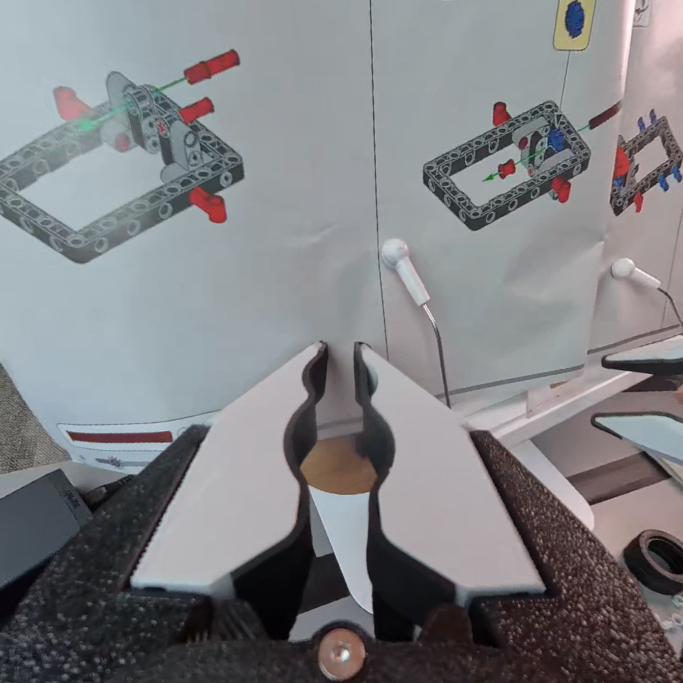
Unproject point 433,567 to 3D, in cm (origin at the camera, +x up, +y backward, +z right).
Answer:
(-3.7, -6.2, 1.5)

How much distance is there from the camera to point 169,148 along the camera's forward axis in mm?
122

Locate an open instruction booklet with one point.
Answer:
[226, 246]

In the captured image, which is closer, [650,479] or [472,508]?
[472,508]

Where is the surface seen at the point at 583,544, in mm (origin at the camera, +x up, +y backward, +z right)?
(-35, -66, 41)

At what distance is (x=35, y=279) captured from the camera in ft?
0.408

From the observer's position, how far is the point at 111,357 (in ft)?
0.431

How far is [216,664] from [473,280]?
14.9 centimetres

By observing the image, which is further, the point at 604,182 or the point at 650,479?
the point at 650,479

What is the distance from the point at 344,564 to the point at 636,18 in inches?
13.19

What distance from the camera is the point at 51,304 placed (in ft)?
0.414

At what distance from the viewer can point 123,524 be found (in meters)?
0.069

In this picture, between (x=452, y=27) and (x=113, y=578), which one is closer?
(x=113, y=578)

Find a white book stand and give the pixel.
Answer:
(558,491)

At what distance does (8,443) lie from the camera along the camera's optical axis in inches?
45.11

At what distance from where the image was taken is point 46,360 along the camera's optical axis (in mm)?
131

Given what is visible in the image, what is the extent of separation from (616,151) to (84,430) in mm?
230

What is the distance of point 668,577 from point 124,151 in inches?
15.82

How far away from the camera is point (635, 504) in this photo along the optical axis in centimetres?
35.0
